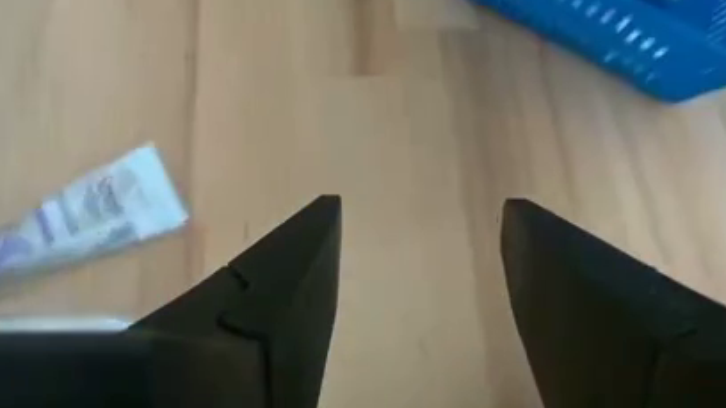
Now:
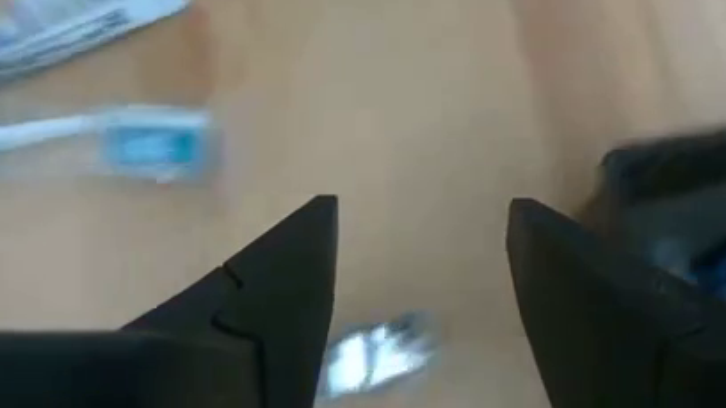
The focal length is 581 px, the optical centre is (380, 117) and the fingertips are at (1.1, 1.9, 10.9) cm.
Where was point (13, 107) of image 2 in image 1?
[15, 302]
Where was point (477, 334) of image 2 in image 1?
out of view
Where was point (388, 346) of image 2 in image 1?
out of view
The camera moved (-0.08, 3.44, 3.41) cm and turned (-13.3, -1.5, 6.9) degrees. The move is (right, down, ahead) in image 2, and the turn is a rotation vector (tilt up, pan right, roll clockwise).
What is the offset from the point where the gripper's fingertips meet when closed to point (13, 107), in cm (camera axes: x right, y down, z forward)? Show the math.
Same point in image 1: (15, 302)
Lens distortion: small
With the camera's turn undone = (15, 302) rotated by (13.3, 1.5, -6.9) degrees = (69, 198)
Disparity in y = 198 - 107 = 91 px
Pixels from centre = 198 - 117 = 81 px
Depth = (focal length × move down - pixels from centre × move ahead) / disparity = (581 × 3.44 - 81 × 3.41) / 91 = (1998.64 - 276.21) / 91 = 1722.43 / 91 = 18.9 cm
Right of the camera ≈ -12.1 cm
Down from the camera ≈ -0.3 cm
Offset = (right, down, depth) - fingertips = (-12.1, -0.3, 18.9) - (1.1, 1.9, 10.9) = (-13.2, -2.2, 8.0) cm
Between the fingers? no
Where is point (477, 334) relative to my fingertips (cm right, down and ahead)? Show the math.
Same point in image 1: out of view, so can't triangulate
Depth ≈ 18.2 cm
Right of the camera = (x - centre x) × depth / focal length = (477 - 380) × 18.2 / 581 = 3.0 cm
Down from the camera = (y - centre y) × depth / focal length = (334 - 117) × 18.2 / 581 = 6.8 cm
Offset = (right, down, depth) - fingertips = (3.0, 6.8, 18.2) - (1.1, 1.9, 10.9) = (1.9, 4.9, 7.3) cm
Between the fingers? no
